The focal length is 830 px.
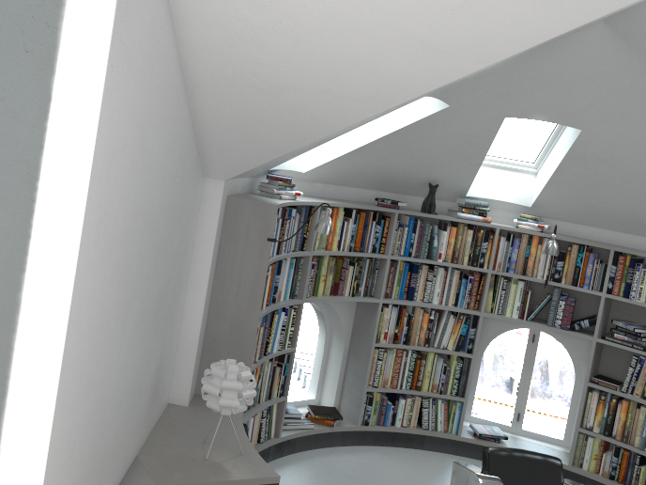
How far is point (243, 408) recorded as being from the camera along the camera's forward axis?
4679 mm

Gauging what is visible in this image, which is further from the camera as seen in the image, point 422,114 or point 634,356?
point 634,356

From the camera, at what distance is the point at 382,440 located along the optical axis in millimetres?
7379

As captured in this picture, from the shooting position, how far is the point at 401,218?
731cm

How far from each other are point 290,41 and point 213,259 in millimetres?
2227

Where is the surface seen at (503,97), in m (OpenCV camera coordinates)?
(1.30, -1.05, 6.04)

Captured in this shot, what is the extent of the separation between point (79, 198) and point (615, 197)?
17.6 feet

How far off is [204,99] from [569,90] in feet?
9.83

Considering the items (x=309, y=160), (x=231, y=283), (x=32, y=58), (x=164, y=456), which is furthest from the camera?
(x=309, y=160)

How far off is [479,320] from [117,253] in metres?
4.75

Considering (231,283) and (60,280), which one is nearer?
(60,280)

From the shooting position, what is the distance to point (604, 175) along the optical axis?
6.72m

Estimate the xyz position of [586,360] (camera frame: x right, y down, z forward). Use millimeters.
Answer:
(2294, 1021, 7522)

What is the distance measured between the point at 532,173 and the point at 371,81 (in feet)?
13.4

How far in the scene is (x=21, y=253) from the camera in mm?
2635

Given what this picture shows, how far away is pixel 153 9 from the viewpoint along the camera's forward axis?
3.04m

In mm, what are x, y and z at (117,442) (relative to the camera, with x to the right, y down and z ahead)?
(-958, 929, 3895)

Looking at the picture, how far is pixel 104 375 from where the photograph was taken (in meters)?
3.35

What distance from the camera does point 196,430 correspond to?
5.01 meters

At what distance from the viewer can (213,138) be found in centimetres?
458

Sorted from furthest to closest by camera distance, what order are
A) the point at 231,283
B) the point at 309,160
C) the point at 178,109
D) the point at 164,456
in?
the point at 309,160
the point at 231,283
the point at 164,456
the point at 178,109

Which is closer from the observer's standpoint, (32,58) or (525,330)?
(32,58)

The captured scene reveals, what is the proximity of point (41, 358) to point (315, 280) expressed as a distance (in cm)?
412
